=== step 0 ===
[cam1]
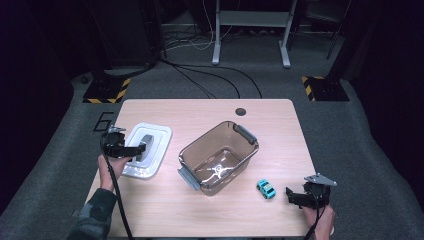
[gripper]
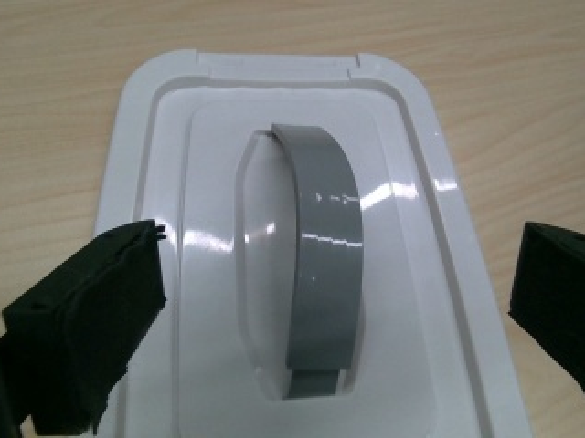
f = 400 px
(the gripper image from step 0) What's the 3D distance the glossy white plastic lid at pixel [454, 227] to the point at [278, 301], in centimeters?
9.4 centimetres
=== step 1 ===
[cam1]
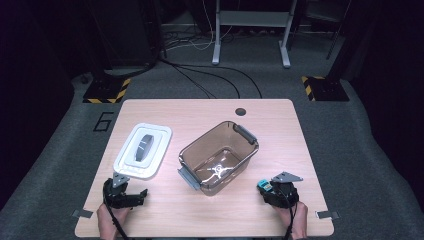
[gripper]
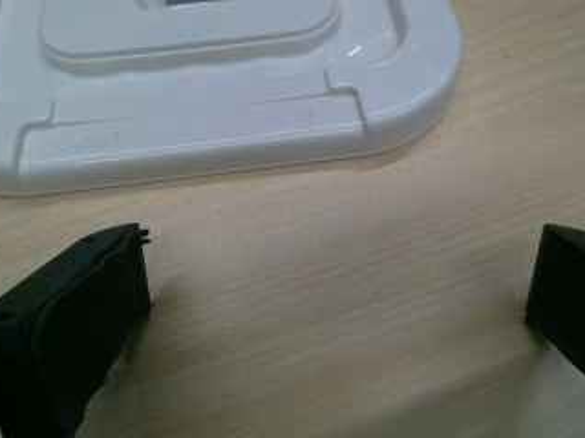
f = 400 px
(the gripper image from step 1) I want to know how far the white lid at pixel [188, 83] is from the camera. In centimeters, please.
12.2 centimetres
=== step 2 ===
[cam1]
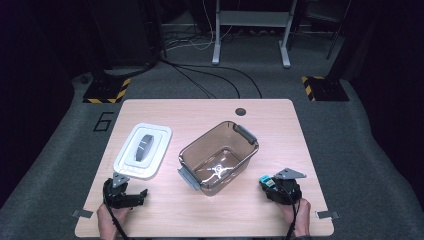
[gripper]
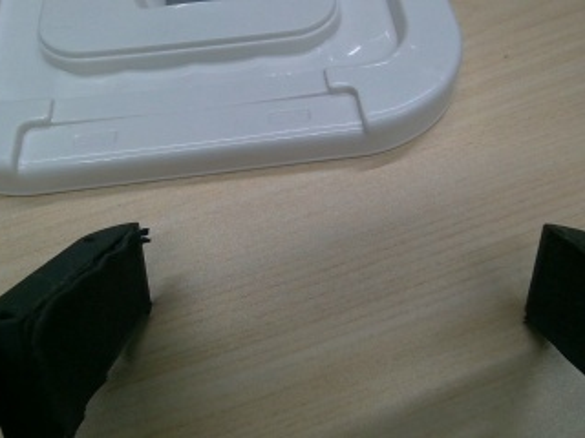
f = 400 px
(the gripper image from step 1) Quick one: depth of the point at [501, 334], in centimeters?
9.1 centimetres
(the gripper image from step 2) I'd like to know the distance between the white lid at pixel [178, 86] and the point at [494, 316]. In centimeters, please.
10.9 centimetres
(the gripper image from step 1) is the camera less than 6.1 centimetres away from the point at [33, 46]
no
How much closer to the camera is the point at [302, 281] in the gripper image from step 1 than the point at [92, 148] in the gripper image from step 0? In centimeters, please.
10.3 centimetres
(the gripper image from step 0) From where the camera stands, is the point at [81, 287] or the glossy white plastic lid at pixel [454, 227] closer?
the point at [81, 287]
